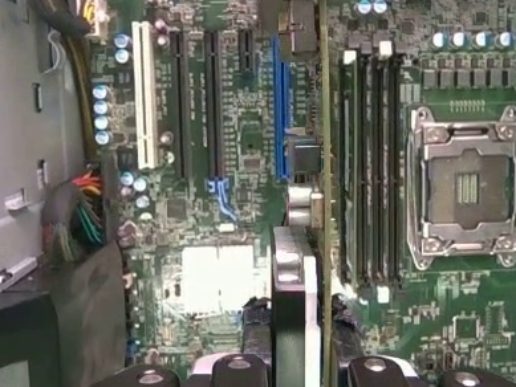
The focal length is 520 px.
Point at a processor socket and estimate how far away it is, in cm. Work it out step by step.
Pixel: (466, 167)
Endpoints: (466, 123), (468, 255)
Span in pixels = √((468 - 466)² + (255 - 123)²) = 132 px
Real span ≈ 8.4 cm
Distance from the camera = focal length · real span / span in pixels = 520 · 8.4 / 132 = 33.1 cm
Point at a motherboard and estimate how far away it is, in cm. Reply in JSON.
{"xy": [468, 52], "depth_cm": 32.0}
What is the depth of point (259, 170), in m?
0.325
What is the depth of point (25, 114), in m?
0.246
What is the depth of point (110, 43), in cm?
31.4
